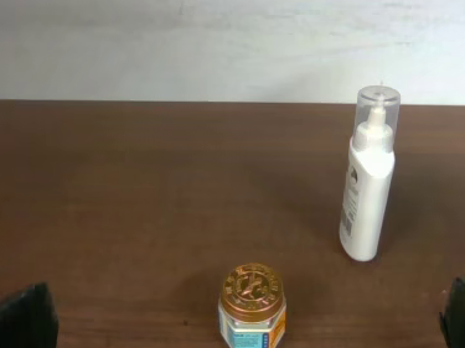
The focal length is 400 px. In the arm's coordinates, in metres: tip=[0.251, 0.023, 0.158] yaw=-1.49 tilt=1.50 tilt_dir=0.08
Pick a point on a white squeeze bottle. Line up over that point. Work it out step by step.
White squeeze bottle: at (370, 171)
Going straight down, the gripper lands: below the picture
Error right in the picture ≈ 0.083 m
Error up in the picture ≈ 0.185 m
Picture right, in the arm's axes = (cos(yaw), sin(yaw)) = (cos(-1.49), sin(-1.49)) = (0.081, -0.997)
Picture up, in the arm's axes = (-sin(yaw), cos(yaw)) = (0.997, 0.081)
Move = error right × picture right + error up × picture up = 0.083 × (0.081, -0.997) + 0.185 × (0.997, 0.081) = (0.191, -0.068) m
Target = tip + move = (0.251, 0.023) + (0.191, -0.068) = (0.442, -0.045) m
Length of the move = √(0.191² + (-0.068)²) = 0.203 m
Lined up before the move (within 0.02 m)? 0.203 ≥ 0.02, so no
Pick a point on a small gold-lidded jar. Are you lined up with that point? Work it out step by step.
Small gold-lidded jar: at (251, 307)
Going straight down, the gripper lands: below the picture
Error right in the picture ≈ -0.003 m
Error up in the picture ≈ 0.102 m
Picture right, in the arm's axes = (cos(yaw), sin(yaw)) = (cos(-1.49), sin(-1.49)) = (0.081, -0.997)
Picture up, in the arm's axes = (-sin(yaw), cos(yaw)) = (0.997, 0.081)
Move = error right × picture right + error up × picture up = -0.003 × (0.081, -0.997) + 0.102 × (0.997, 0.081) = (0.101, 0.011) m
Target = tip + move = (0.251, 0.023) + (0.101, 0.011) = (0.352, 0.034) m
Length of the move = √(0.101² + 0.011²) = 0.102 m
Lined up (within 0.02 m)? 0.102 ≥ 0.02, so no
